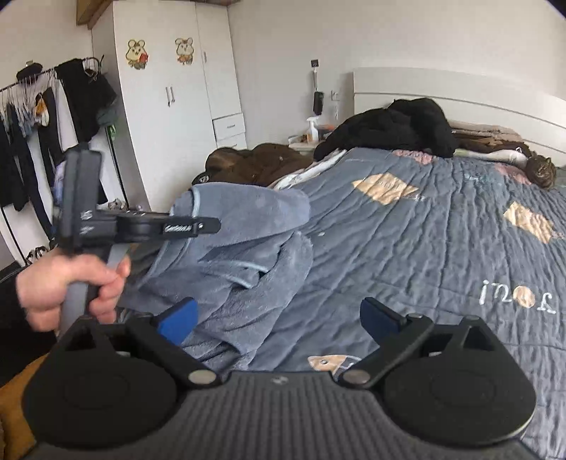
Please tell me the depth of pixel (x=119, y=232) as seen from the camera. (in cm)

18.4

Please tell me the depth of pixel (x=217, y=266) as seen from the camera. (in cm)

36.0

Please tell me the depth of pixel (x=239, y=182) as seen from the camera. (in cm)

114.4

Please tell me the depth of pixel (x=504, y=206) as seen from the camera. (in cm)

62.2

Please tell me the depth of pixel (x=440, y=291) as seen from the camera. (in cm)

39.9

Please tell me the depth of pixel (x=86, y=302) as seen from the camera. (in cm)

18.1

